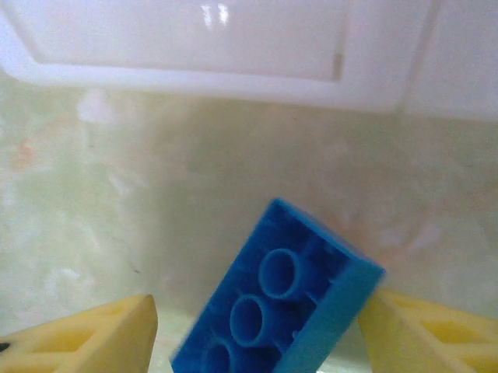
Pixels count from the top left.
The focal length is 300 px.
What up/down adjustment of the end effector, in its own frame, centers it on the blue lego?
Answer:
up: 18 mm
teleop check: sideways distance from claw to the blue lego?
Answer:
right: 10 mm
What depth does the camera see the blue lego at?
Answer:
76 mm
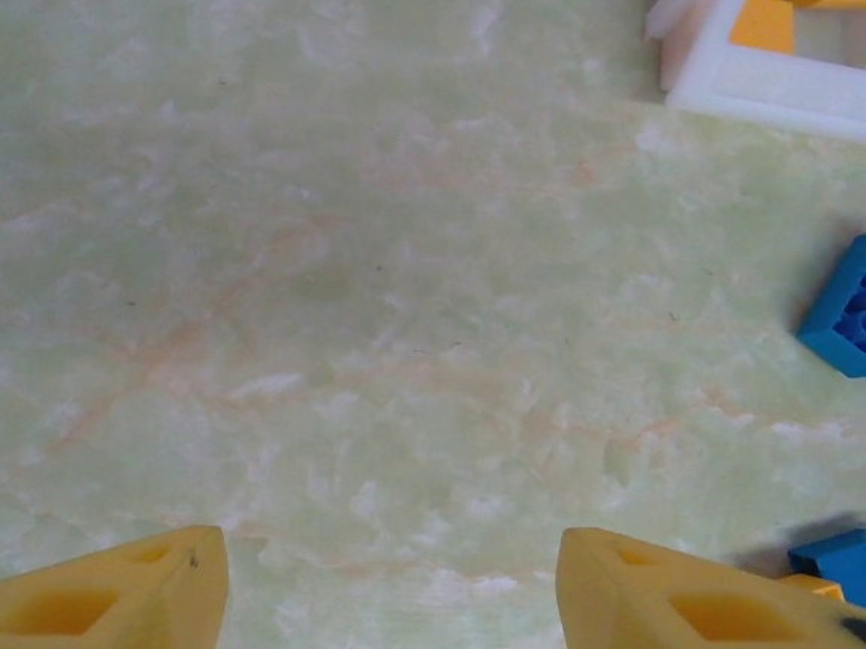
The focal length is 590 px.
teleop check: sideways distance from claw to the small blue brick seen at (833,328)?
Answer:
right: 198 mm
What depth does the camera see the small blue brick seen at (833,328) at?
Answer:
263 mm
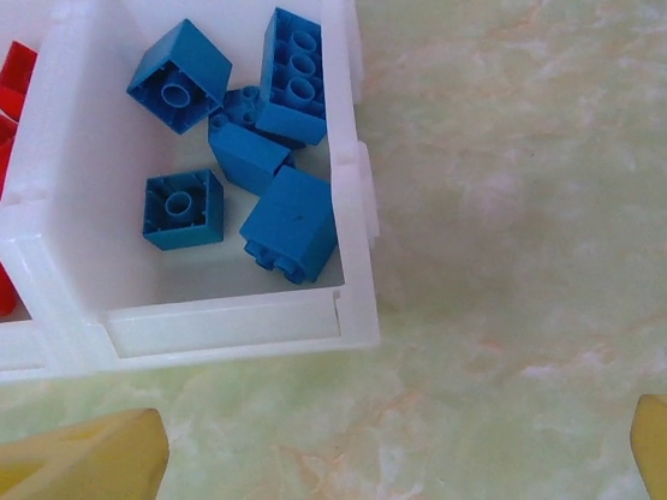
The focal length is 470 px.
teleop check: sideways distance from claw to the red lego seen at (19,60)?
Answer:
left: 184 mm
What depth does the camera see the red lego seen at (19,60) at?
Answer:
229 mm
